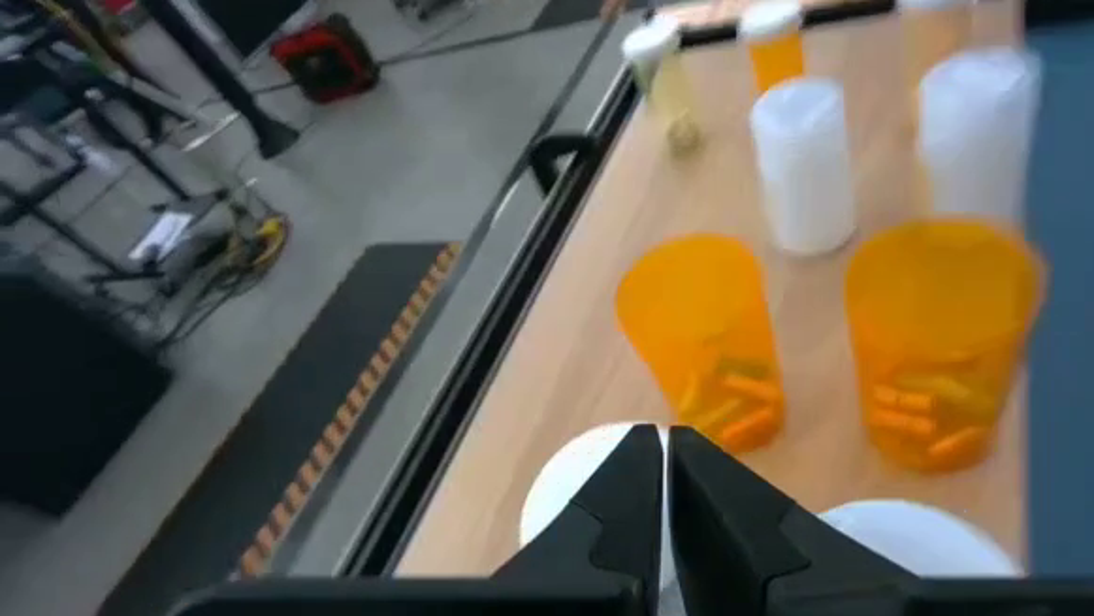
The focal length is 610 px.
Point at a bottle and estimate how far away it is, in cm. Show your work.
Pixel: (759, 31)
Edge pixels: (745, 48), (800, 44)
Size in the image = √((800 - 745)² + (48 - 44)²) = 55 px
Real size ≈ 2.3 cm
Distance = focal length · real size / size in the image = 610 · 2.3 / 55 = 25.5 cm
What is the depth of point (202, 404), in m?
2.12
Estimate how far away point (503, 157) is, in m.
2.45
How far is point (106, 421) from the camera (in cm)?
207.4
